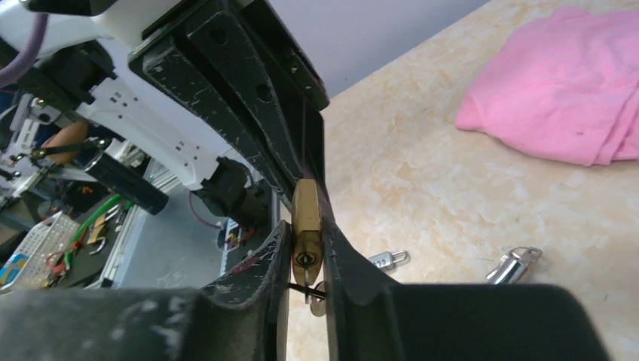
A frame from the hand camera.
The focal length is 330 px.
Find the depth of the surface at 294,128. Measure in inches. 7.7
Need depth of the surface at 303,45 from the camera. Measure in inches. 28.8
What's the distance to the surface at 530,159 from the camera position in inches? 16.0
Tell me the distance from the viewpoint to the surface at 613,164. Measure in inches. 13.8
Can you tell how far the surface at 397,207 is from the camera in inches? 18.8
